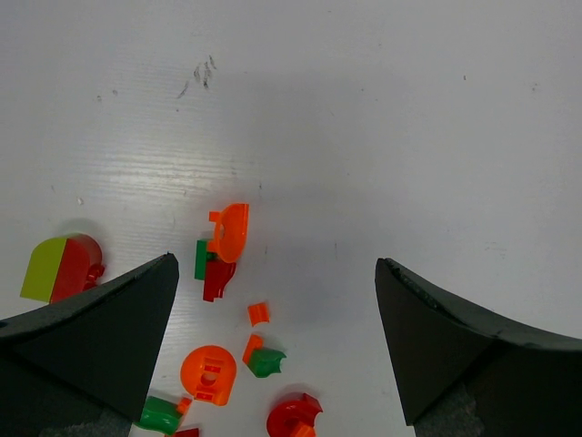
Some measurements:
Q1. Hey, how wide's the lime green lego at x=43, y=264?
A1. 1.9cm.

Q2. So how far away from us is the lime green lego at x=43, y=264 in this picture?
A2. 24.6cm.

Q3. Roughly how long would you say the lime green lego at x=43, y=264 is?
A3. 4.4cm.

